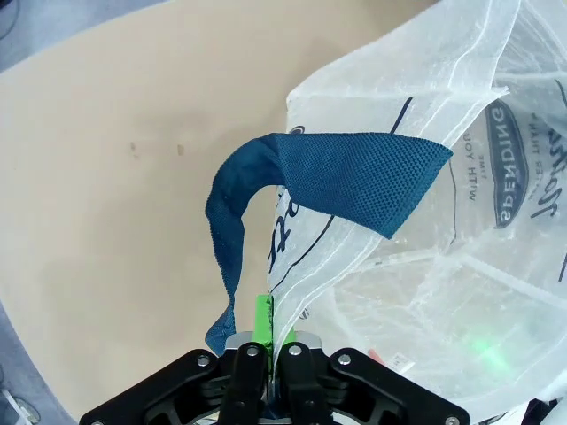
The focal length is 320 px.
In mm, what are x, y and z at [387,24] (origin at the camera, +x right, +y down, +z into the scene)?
(126, -263, 340)

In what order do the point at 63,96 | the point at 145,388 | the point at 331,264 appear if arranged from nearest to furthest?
the point at 145,388 → the point at 331,264 → the point at 63,96

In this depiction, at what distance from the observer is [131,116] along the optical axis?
1.089ft

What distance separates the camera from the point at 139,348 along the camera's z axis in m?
0.408

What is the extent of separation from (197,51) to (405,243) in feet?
1.052

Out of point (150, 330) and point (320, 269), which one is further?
point (150, 330)

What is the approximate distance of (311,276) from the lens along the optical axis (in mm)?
123

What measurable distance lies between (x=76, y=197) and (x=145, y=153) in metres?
0.112

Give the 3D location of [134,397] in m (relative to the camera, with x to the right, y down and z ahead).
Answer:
(-0.047, 0.050, 0.079)

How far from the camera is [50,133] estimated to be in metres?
0.316

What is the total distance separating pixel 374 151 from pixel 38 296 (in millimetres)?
494

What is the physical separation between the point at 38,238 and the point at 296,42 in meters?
0.425

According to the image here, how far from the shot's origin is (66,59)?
0.295m

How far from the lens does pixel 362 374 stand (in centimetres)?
9.4

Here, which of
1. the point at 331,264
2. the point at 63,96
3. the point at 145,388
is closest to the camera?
the point at 145,388

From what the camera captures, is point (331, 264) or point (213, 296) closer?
point (331, 264)

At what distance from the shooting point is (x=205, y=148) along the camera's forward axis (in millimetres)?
356

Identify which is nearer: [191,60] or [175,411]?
[175,411]

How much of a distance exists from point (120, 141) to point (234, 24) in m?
0.194

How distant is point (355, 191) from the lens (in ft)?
0.369

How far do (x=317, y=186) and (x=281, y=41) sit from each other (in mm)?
293

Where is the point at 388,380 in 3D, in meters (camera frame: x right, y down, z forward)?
(0.031, 0.048, 0.090)

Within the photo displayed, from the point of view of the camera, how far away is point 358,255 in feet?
0.380
